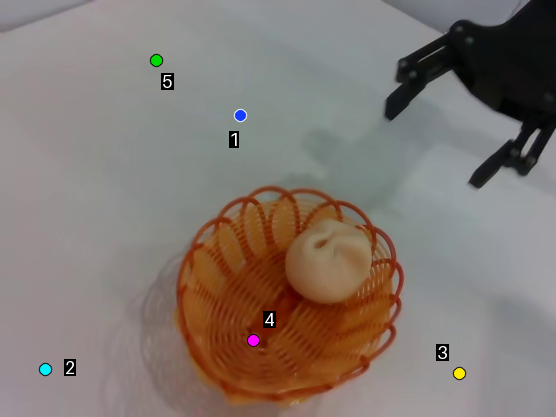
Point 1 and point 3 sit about 29.6 cm from each other.
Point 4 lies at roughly 33.3 cm from the camera.
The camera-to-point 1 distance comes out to 51.3 cm.
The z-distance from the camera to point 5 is 52.9 cm.
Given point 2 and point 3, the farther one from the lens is point 3.
